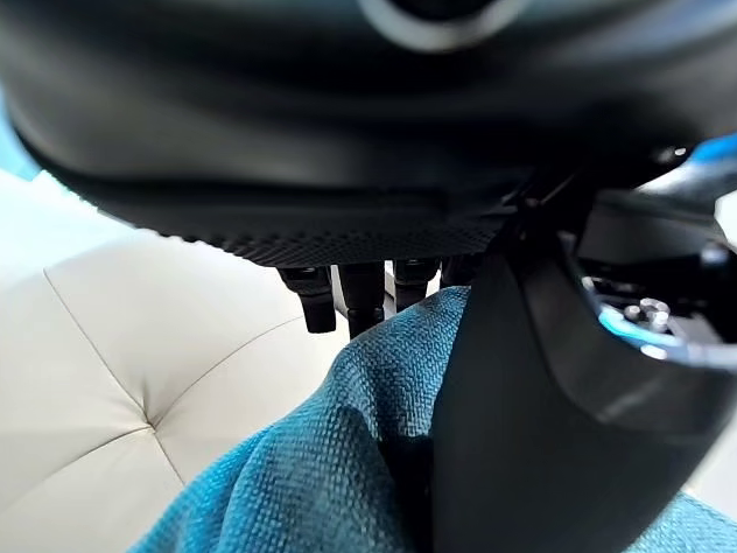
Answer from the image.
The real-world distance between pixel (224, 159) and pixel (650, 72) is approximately 6.3 cm.
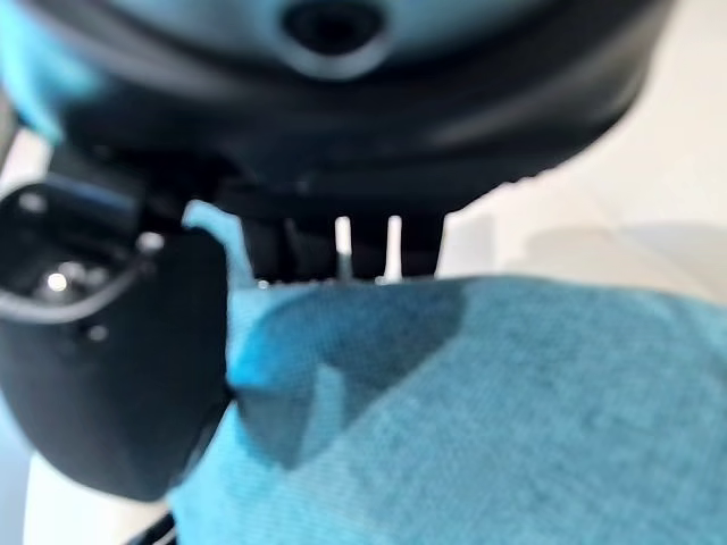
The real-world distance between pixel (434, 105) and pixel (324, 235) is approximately 6.4 cm.
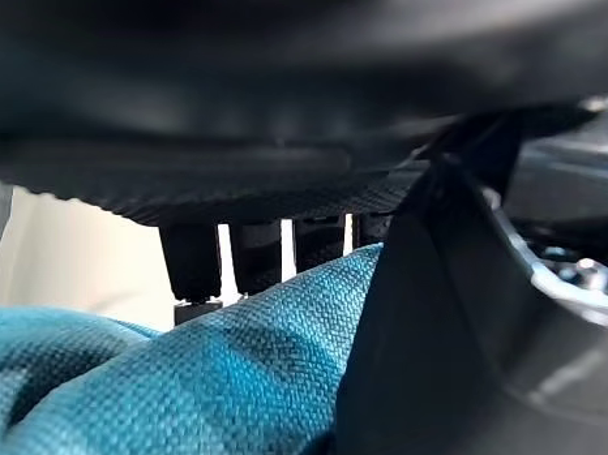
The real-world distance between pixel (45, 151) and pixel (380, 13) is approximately 5.5 cm.
